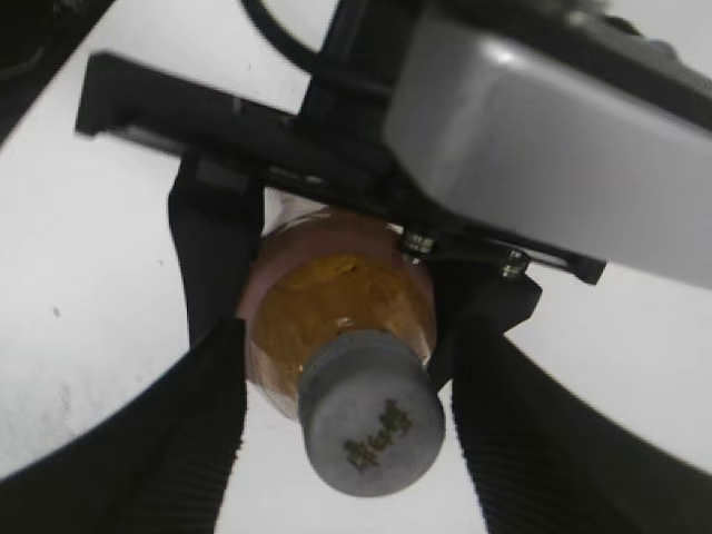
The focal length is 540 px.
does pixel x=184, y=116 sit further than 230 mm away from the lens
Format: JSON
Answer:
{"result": false}
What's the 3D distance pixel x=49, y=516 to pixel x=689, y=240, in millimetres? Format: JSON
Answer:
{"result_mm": 93}
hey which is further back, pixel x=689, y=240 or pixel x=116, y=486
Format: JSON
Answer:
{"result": "pixel x=689, y=240"}
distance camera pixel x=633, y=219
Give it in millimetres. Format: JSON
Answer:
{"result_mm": 82}
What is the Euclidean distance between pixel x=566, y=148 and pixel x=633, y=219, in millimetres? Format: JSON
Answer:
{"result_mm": 18}
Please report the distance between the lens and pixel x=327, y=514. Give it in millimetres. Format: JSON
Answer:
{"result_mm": 369}
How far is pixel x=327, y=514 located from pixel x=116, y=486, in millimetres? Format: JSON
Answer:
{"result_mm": 342}
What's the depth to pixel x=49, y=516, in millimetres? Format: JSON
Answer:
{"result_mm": 57}
